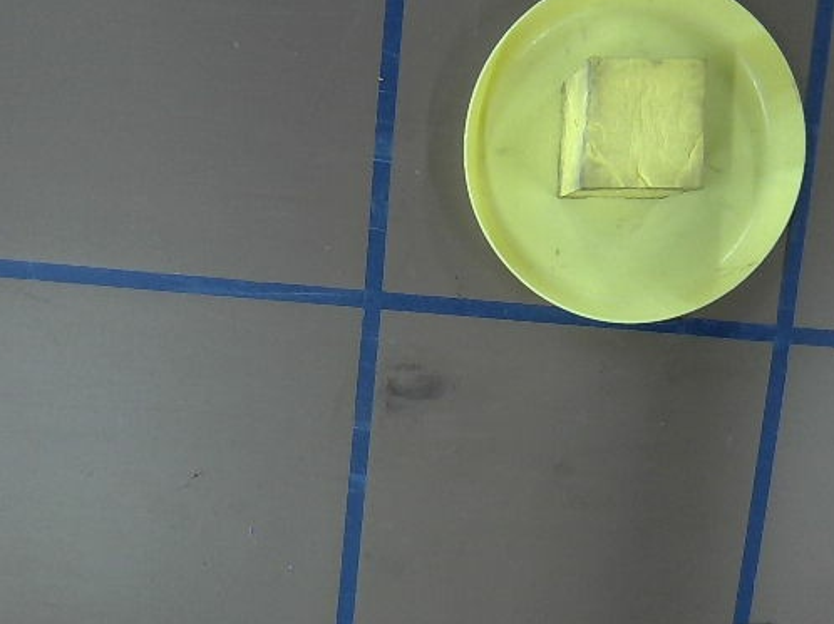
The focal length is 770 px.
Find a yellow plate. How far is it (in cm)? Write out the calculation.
Position in the image: (620, 260)
Endpoints: (511, 269), (757, 23)
Span in pixels = √((757 − 511)² + (269 − 23)²) = 348 px
Real span ≈ 18.1 cm
Distance from the camera = focal length × real span / span in pixels = 770 × 18.1 / 348 = 40.0 cm
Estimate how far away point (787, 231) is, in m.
0.438
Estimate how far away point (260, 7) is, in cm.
41.2
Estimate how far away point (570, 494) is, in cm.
45.2
